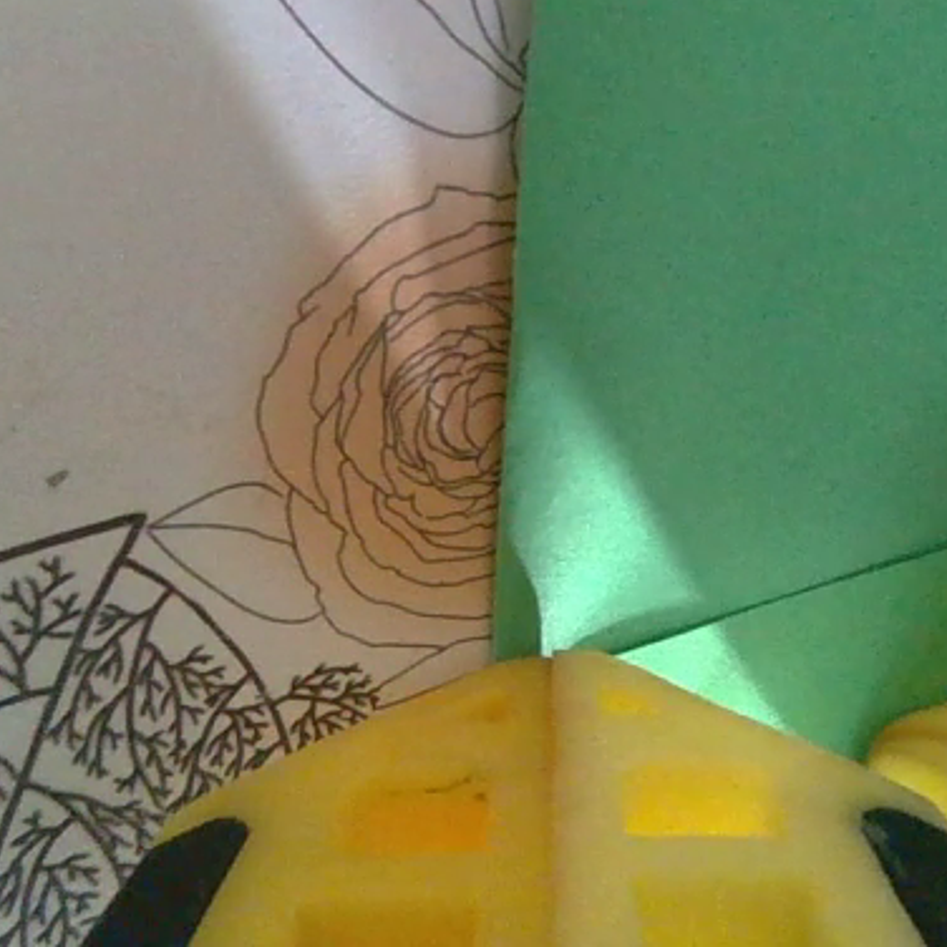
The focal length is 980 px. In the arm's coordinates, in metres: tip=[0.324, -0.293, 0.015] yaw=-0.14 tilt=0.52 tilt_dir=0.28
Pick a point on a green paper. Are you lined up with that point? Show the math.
Green paper: at (892, 8)
Where the gripper would land: (551, 701)
Gap right in the image: about 0.036 m
Gap up in the image: about 0.064 m
Image right, in the arm's axes = (cos(yaw), sin(yaw)) = (cos(-0.14), sin(-0.14)) = (0.990, -0.140)
Image up, in the arm's axes = (-sin(yaw), cos(yaw)) = (0.140, 0.990)
Move = gap right * image right + gap up * image up = 0.036 * (0.990, -0.140) + 0.064 * (0.140, 0.990) = (0.045, 0.058) m
Target = tip + move = (0.324, -0.293) + (0.045, 0.058) = (0.369, -0.235) m
Length of the move = sqrt(0.045^2 + 0.058^2) = 0.073 m
Lined up (within 0.02 m)? 0.073 >= 0.02, so no
